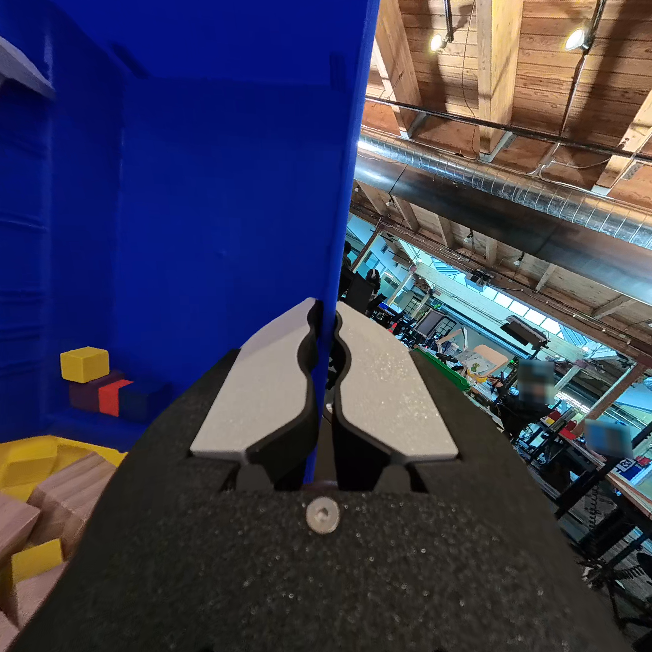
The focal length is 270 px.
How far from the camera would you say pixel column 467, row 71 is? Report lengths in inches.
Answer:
about 117.4 inches
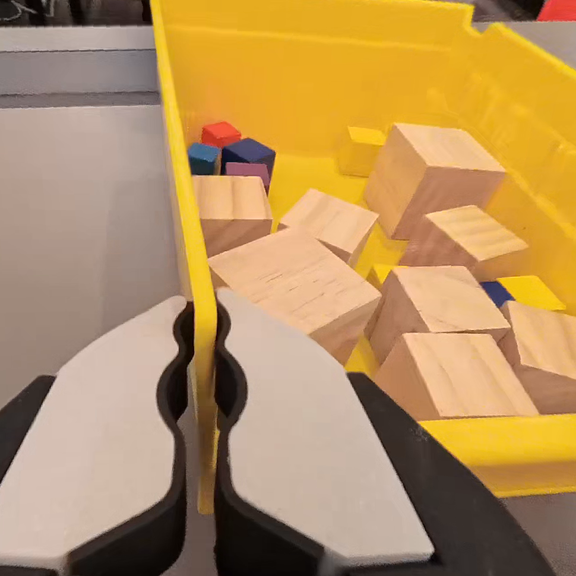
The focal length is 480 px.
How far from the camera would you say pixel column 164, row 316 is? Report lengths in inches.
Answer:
about 4.3 inches
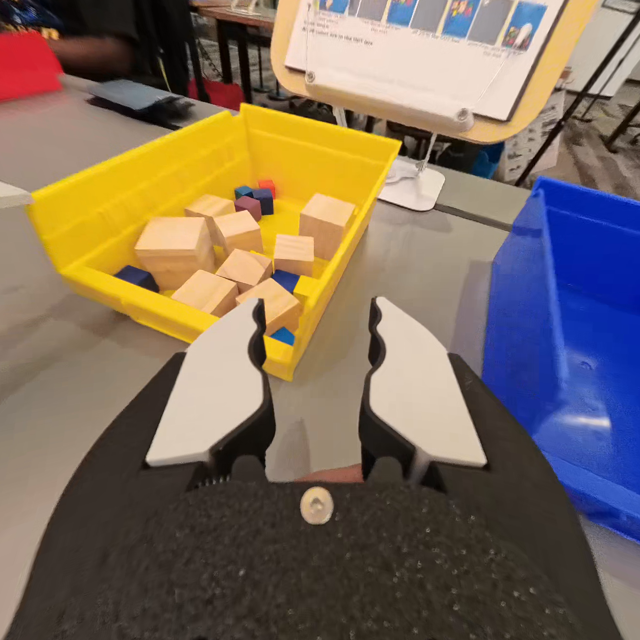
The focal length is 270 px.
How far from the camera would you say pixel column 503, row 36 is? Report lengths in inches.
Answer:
about 11.3 inches
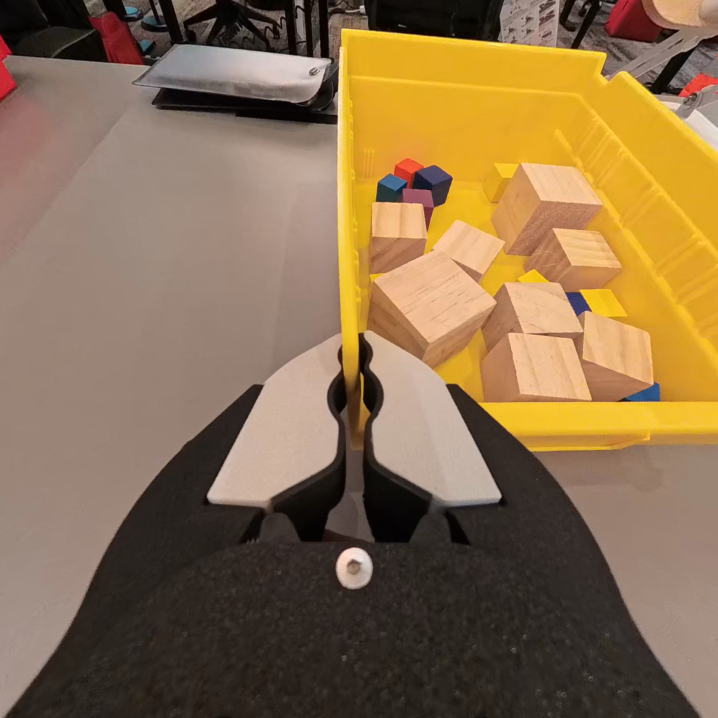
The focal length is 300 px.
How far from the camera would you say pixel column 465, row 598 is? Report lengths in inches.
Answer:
about 1.8 inches
